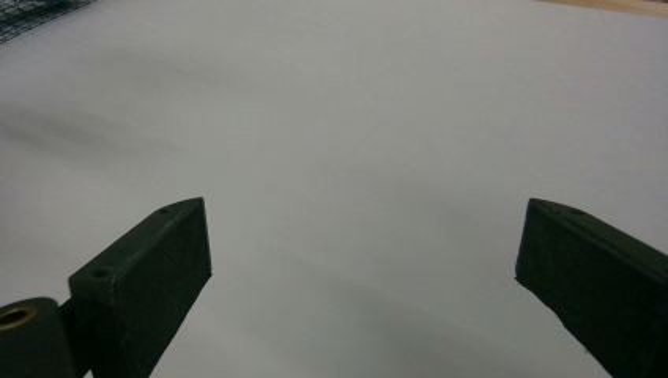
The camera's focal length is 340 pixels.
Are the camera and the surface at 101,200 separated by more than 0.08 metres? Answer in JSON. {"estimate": true}
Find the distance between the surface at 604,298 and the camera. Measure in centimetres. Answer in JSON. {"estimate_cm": 6.7}
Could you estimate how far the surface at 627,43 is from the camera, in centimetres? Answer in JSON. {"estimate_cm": 28.2}
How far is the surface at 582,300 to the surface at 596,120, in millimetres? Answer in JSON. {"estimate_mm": 201}
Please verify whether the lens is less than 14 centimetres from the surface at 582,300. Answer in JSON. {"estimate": true}
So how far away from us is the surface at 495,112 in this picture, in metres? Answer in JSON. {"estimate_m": 0.229}
